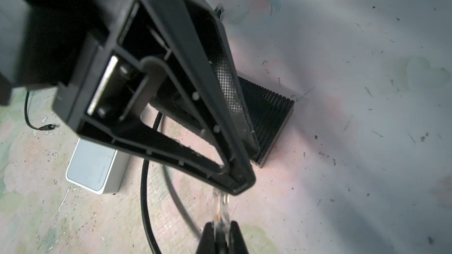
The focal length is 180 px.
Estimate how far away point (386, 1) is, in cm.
19.5
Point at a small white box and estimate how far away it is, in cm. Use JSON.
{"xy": [97, 164], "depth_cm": 21.8}
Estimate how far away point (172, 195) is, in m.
0.204
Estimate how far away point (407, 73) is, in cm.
17.1
